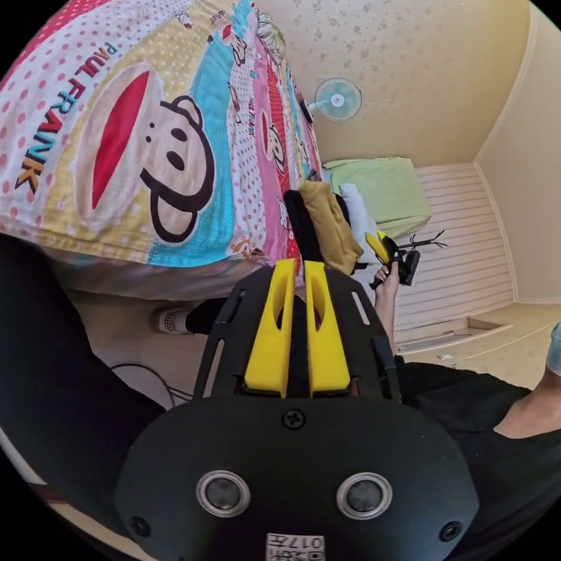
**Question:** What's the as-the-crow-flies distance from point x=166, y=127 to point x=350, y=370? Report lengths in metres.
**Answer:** Approximately 0.275 m.

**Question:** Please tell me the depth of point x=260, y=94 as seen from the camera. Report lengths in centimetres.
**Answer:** Approximately 46.9 cm.

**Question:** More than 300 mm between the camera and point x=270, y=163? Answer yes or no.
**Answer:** Yes.

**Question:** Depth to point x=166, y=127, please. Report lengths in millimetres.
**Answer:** Approximately 160 mm.

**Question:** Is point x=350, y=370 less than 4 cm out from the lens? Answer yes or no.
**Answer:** No.

